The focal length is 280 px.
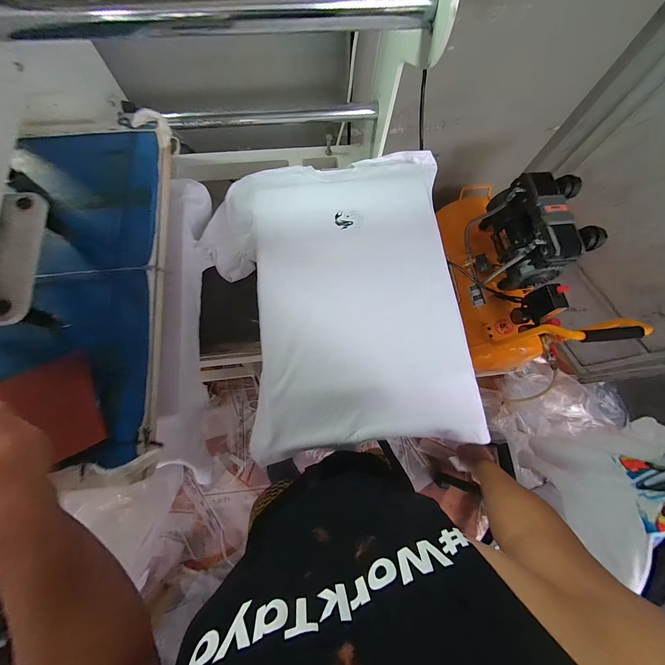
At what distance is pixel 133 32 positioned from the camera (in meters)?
0.486

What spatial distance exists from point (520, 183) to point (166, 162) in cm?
87.2

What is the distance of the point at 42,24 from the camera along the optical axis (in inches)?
15.84

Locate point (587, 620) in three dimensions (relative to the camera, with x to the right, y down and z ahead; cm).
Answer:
(16.5, 18.6, 18.1)

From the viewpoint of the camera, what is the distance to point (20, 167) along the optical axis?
47.0 cm

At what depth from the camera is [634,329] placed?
625mm

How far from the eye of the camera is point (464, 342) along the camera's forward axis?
1.800ft

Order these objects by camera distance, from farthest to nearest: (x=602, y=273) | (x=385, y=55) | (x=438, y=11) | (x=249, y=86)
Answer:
(x=602, y=273)
(x=249, y=86)
(x=385, y=55)
(x=438, y=11)

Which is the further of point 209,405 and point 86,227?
point 209,405

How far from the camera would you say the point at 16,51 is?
38.4cm

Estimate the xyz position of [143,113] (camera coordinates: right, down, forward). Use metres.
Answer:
(-0.337, -0.391, 0.499)

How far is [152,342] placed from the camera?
0.422m

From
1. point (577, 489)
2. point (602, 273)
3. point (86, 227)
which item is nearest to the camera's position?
point (86, 227)

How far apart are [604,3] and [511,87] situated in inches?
10.24

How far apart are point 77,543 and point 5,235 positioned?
373 millimetres

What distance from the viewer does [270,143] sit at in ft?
2.859

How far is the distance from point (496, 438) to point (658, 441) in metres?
0.609

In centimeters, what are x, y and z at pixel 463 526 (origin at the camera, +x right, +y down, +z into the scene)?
(55.4, 82.2, 118.2)

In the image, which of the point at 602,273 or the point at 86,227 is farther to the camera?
the point at 602,273

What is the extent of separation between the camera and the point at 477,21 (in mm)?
933

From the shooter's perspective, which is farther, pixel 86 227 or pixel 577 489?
pixel 577 489

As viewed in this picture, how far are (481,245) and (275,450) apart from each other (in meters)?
0.895

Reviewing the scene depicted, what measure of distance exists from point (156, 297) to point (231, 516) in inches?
44.75
